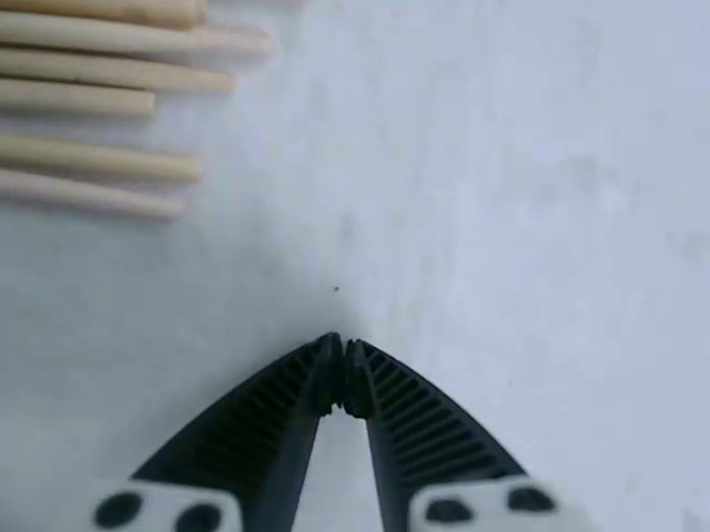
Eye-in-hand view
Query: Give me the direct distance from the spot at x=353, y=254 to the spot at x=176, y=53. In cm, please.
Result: Around 7.5 cm, point to point.
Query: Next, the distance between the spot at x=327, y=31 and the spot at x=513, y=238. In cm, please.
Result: 8.7 cm
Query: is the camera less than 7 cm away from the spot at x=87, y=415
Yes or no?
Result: no
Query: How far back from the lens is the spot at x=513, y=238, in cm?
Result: It's roughly 16.7 cm from the lens.
